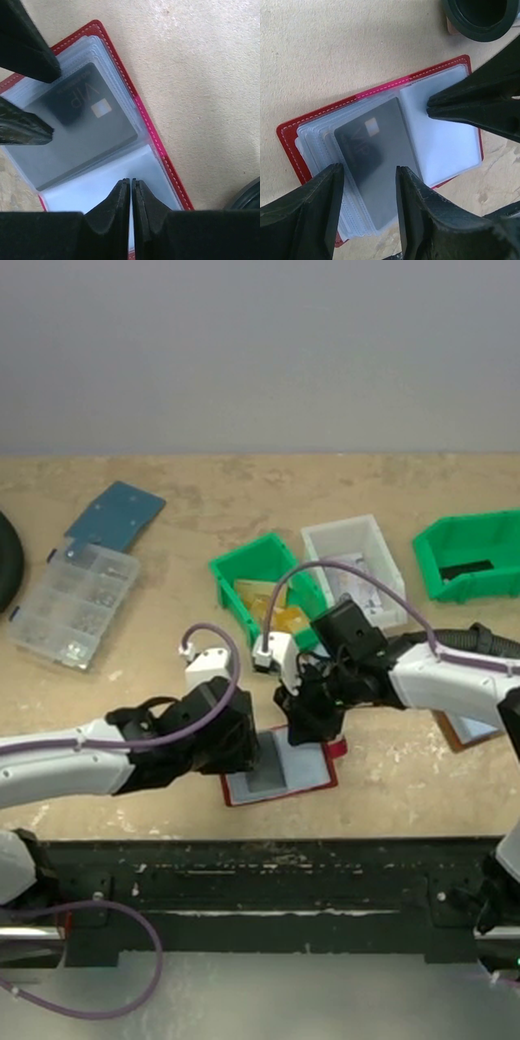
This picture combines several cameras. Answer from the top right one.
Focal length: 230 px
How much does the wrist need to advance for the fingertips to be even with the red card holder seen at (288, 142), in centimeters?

1.4 centimeters.

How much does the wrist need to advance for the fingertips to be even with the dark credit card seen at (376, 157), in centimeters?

1.6 centimeters.

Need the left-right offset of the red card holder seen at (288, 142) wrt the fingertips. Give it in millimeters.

Left by 53 millimeters.

